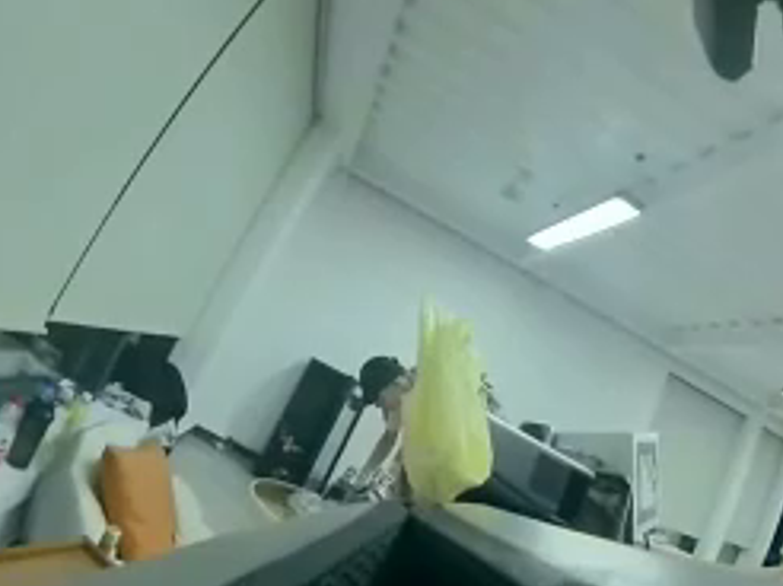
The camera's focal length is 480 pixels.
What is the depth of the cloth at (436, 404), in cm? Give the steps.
Physical size: about 3.3 cm
Opposite edges: (402, 404), (485, 404)
Size in the image = 485 - 402 = 83 px
Depth = focal length * physical size / size in the image = 480 * 3.3 / 83 = 19.1 cm
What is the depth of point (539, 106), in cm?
264.3
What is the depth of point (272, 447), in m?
3.598
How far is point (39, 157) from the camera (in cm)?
91.9
